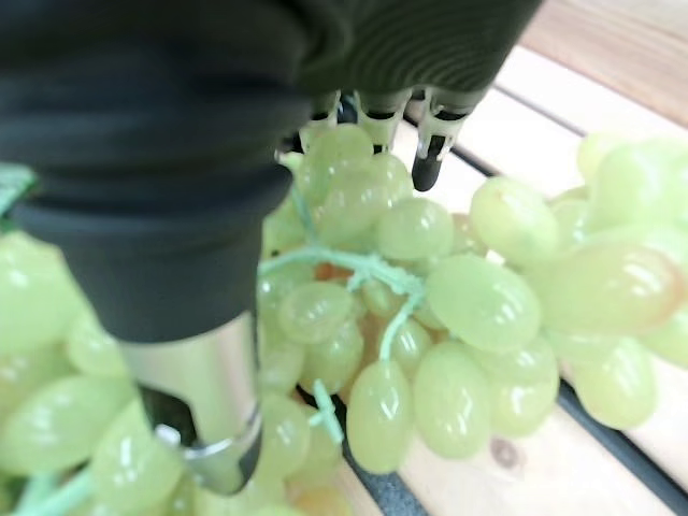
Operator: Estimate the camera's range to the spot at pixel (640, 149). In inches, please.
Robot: 4.0in
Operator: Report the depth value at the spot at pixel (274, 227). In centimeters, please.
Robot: 12.4cm
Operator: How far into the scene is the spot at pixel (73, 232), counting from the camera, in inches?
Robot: 1.9in
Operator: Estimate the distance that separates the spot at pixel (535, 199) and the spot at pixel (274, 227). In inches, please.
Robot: 3.3in
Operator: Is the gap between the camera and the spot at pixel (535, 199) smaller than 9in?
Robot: yes
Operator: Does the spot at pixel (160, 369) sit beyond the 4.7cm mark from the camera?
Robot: yes
